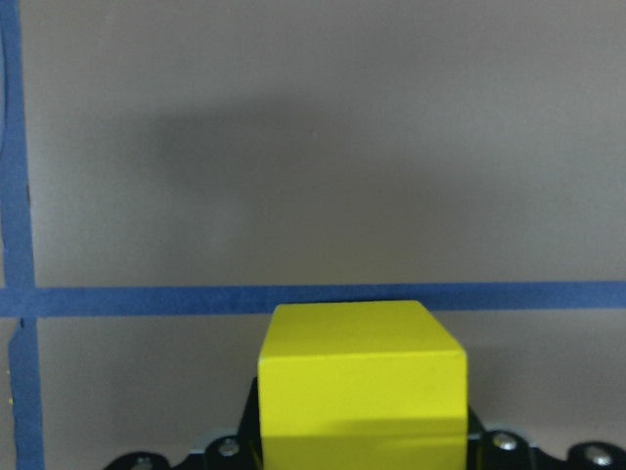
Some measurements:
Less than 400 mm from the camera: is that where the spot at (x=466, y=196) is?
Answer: Yes.
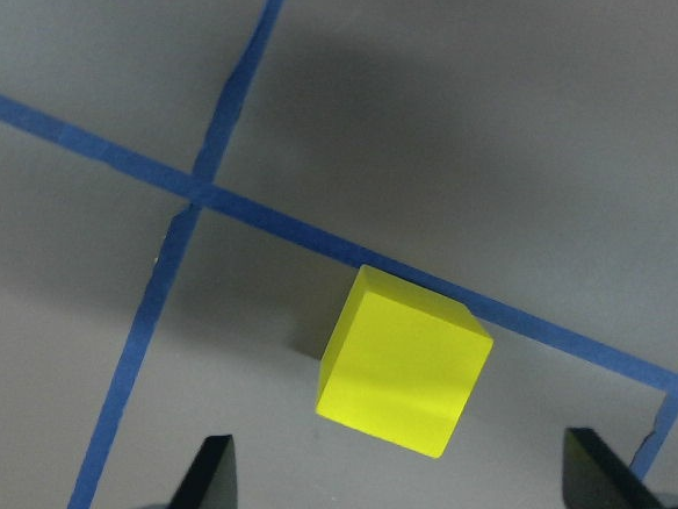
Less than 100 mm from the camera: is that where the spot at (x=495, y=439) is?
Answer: No.
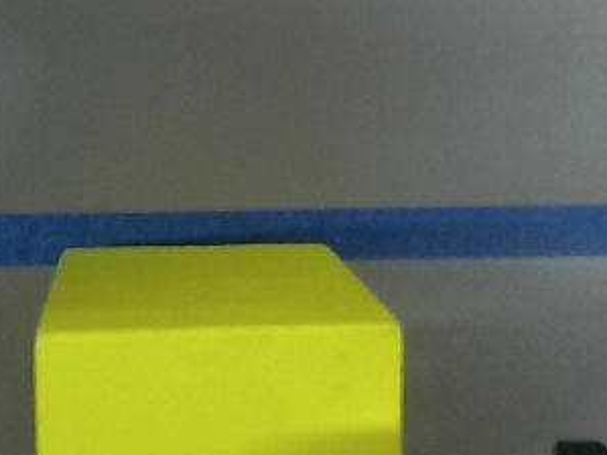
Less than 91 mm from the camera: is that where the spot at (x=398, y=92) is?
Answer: No.
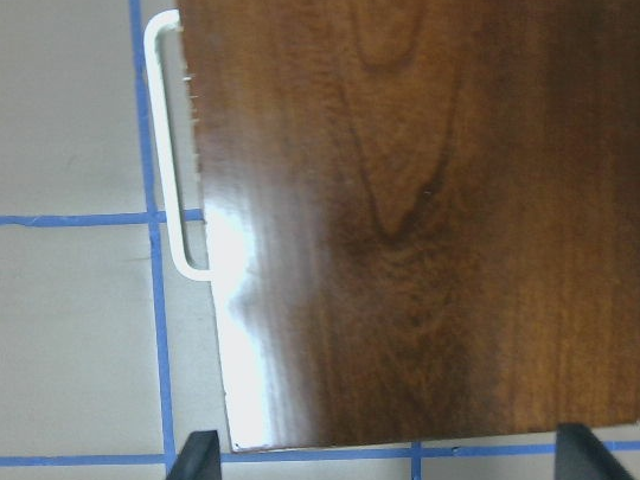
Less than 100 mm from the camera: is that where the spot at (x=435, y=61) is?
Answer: No.
